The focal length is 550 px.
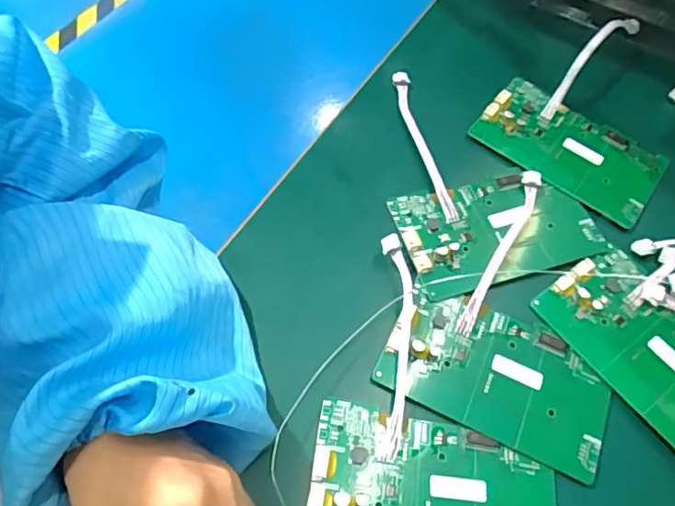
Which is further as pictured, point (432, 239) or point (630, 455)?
point (432, 239)

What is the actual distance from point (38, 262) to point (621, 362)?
33.2cm

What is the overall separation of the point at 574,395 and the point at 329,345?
14.8 cm

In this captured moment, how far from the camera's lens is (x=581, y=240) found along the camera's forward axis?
0.380 m

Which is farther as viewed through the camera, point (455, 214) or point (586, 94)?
point (586, 94)

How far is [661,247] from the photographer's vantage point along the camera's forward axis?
374 millimetres

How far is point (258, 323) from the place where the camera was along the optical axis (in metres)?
0.335

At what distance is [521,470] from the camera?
1.004 ft

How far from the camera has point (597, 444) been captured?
0.313 meters

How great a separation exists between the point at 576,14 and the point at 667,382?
33.1cm

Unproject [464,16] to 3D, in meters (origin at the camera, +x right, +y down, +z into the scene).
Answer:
(0.114, -0.213, 0.497)

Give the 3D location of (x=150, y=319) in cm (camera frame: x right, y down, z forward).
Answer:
(-9.0, 3.2, 26.7)

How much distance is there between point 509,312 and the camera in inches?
13.81

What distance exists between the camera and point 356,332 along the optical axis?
331 mm

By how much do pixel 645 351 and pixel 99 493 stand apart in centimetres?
31.1

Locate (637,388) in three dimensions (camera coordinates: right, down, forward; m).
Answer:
(0.178, 0.080, 0.329)

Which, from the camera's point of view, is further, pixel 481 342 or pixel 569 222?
pixel 569 222

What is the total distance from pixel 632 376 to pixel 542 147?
0.577 feet

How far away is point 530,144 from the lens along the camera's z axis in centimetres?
41.5

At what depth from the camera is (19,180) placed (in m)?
0.301

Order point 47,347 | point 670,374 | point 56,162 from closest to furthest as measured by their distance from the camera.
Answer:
point 47,347 → point 56,162 → point 670,374

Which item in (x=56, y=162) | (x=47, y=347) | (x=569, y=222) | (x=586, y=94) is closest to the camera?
(x=47, y=347)

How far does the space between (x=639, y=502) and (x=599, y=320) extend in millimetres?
105
